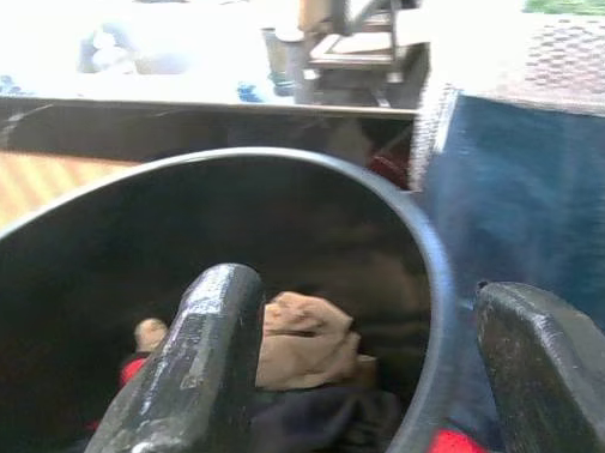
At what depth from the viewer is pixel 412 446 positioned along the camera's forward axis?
0.147 metres

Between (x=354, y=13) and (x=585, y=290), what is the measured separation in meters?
0.336

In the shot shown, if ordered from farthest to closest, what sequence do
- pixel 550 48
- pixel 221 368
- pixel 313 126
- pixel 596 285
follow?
pixel 313 126
pixel 596 285
pixel 550 48
pixel 221 368

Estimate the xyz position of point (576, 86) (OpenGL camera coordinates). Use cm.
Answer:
(18.1, 9.2, -31.2)

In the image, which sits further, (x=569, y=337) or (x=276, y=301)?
(x=276, y=301)

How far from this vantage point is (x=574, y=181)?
35.7 cm

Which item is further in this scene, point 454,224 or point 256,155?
point 454,224

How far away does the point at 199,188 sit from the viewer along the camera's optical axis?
1.192ft

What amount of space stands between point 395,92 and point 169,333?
1.665 ft

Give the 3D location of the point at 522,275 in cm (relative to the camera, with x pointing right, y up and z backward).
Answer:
(19.6, -4.3, -41.9)

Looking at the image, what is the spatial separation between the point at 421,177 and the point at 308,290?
19.9 cm

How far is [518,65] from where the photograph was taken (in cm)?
32.3

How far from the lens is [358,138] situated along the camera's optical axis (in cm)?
54.5

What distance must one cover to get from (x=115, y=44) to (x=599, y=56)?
1.087 meters

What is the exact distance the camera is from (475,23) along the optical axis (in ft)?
1.061

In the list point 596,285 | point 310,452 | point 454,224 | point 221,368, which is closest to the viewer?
point 221,368

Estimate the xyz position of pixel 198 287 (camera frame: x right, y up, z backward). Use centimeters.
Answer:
(-1.8, -1.0, -8.3)

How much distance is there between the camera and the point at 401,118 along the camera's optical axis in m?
0.509

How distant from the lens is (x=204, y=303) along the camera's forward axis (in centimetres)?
7.6

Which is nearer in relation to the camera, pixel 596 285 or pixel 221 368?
pixel 221 368

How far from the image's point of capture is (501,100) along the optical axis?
350 mm

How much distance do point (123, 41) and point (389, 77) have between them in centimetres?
79.5
